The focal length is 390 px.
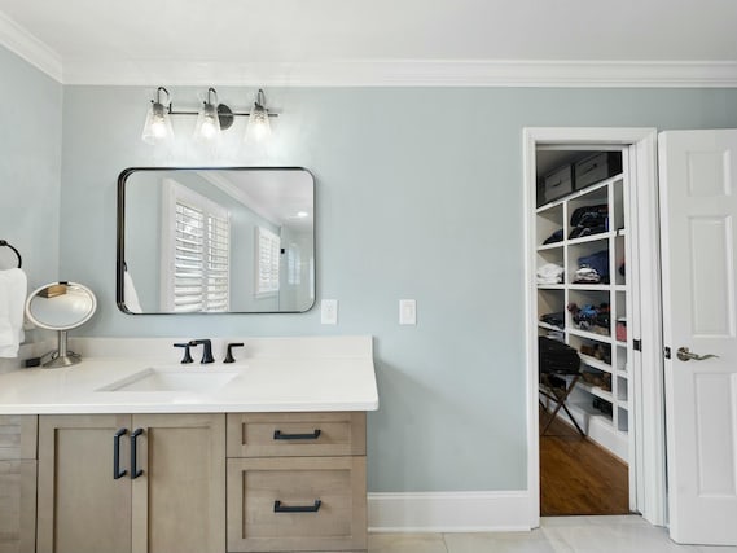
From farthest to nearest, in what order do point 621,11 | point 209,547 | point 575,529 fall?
1. point 575,529
2. point 621,11
3. point 209,547

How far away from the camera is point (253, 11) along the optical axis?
1596 mm

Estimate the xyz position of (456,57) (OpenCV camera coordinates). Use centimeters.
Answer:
(44, -109, 194)

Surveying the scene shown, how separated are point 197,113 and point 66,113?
26.2 inches

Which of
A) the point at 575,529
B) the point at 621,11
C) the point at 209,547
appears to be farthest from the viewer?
the point at 575,529

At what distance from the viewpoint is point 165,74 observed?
6.43ft

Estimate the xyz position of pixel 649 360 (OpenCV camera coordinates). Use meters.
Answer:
(1.41, 0.42, 1.97)

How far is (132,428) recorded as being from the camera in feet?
4.23

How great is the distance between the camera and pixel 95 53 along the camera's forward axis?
1883mm

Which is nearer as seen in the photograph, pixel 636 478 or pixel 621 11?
pixel 621 11

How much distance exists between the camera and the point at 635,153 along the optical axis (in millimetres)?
2047

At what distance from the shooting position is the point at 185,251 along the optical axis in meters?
1.95

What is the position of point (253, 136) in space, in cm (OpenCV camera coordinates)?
(-57, -69, 190)

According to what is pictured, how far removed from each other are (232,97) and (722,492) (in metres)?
3.03

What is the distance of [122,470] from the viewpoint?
1.28 meters

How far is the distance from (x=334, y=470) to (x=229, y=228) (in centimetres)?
126

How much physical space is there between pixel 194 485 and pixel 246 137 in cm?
154

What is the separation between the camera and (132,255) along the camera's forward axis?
1.96 metres

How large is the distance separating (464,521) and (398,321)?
3.38 ft

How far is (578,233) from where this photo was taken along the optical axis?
10.4 feet

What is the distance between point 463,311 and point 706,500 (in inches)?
54.9

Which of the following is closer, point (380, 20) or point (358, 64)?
point (380, 20)
